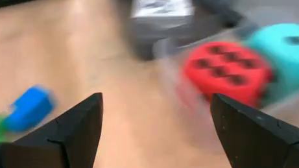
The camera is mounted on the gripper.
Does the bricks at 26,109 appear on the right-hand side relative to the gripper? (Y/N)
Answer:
N
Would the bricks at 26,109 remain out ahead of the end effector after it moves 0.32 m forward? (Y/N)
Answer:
N
